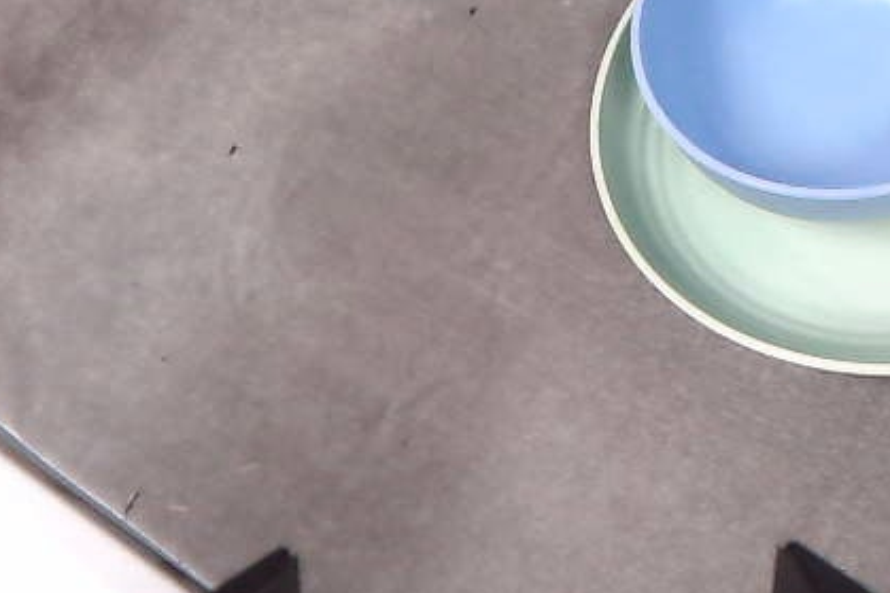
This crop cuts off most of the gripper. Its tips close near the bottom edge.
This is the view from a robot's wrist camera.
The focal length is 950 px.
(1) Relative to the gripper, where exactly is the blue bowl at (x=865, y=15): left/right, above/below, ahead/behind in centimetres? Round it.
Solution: Right by 12 cm; up by 6 cm; forward by 27 cm
